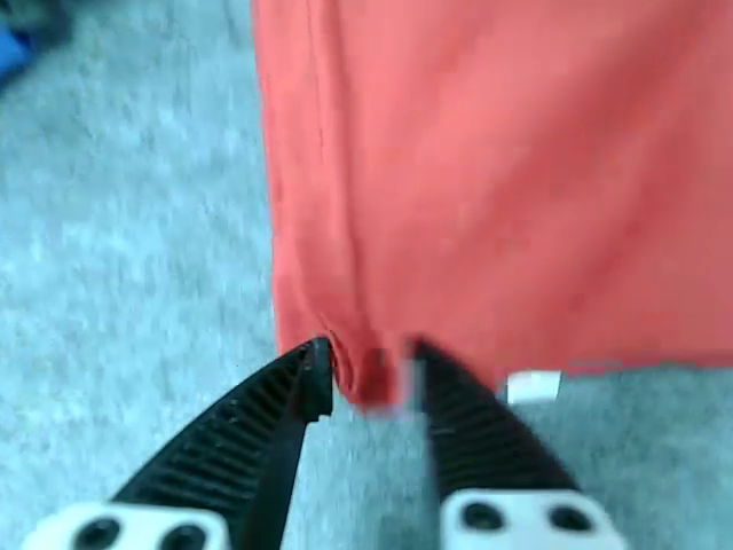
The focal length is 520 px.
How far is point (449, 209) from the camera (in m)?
0.153
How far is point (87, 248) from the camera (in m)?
0.156
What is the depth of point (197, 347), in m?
0.161
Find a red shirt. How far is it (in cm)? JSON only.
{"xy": [458, 172], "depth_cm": 15.2}
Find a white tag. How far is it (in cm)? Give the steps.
Position in the image: (533, 387)
Endpoints: (506, 389), (559, 384)
Size in the image = sqrt((559 - 506)**2 + (389 - 384)**2) = 53 px
Actual size ~ 1.6 cm
Depth = focal length * actual size / size in the image = 520 * 1.6 / 53 = 15.7 cm
